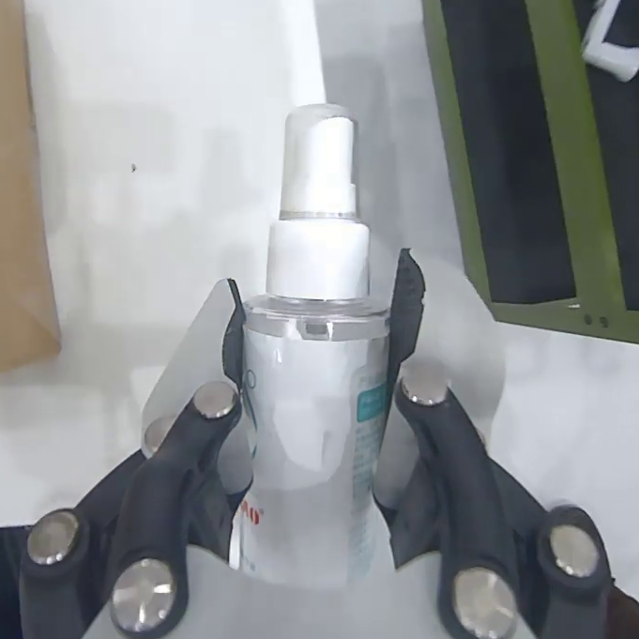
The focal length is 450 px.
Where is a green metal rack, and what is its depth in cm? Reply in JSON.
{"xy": [581, 312], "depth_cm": 46.0}
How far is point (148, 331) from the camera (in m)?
0.268
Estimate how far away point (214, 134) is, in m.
0.264
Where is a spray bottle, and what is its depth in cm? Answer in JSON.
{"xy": [310, 523], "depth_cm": 11.4}
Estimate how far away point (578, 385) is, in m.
0.900
